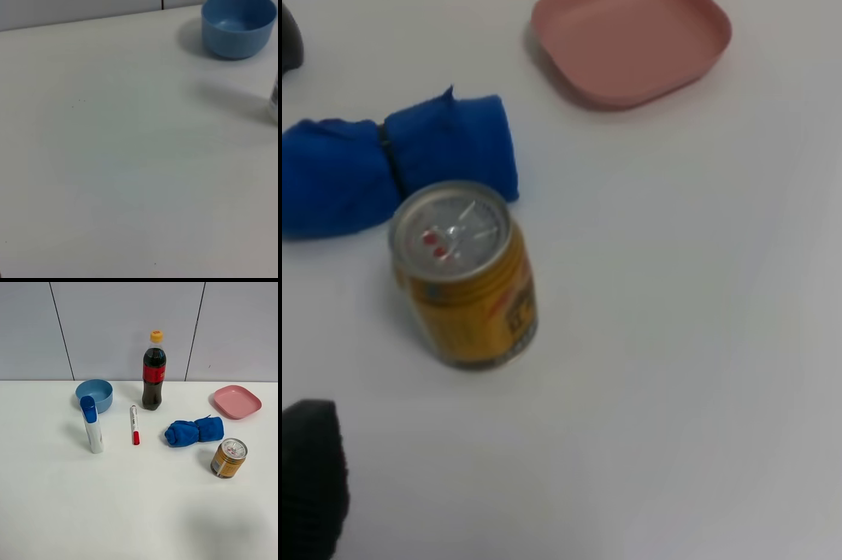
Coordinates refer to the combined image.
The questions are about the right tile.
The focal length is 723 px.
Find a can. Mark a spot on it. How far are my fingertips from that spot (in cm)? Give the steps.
Where the fingertips would meet: pixel (653, 461), depth ≈ 12.0 cm
Can: pixel (465, 276), depth ≈ 34.4 cm
Forward = object depth − fingertip depth = 34.4 − 12.0 = 22.4 cm
Right of the fingertips ≈ -8.0 cm
Down from the fingertips ≈ -3.0 cm
Straight-line distance = √(forward² + right² + down²) = √(22.4² + (-8.0)² + (-3.0)²) = 24.0 cm
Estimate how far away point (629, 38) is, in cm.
56.9
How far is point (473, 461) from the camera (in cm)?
38.1
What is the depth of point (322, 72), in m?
0.56
